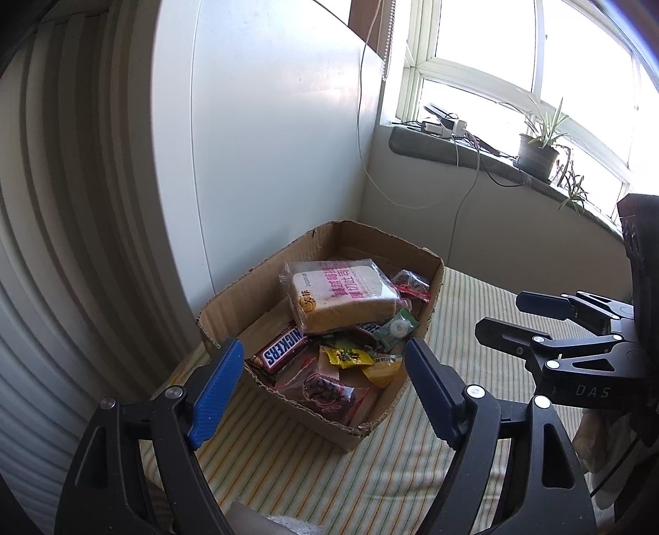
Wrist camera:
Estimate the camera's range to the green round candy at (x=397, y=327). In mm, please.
241 millimeters

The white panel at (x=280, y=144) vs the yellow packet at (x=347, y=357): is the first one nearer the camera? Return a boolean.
false

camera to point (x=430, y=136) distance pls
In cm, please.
57.7 centimeters

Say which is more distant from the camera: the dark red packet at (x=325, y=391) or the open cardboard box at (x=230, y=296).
the open cardboard box

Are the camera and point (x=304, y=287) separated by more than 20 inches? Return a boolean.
false

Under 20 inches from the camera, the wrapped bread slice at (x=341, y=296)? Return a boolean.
true

